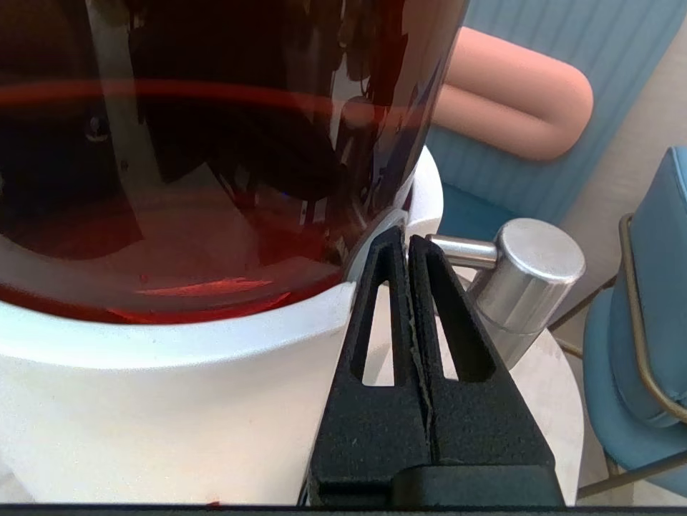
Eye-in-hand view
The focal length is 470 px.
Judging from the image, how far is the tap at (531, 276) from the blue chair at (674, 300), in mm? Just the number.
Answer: 723
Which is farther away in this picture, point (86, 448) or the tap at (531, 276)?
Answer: point (86, 448)
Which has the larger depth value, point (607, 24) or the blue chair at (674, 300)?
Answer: point (607, 24)
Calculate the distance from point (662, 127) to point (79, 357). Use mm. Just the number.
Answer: 1155
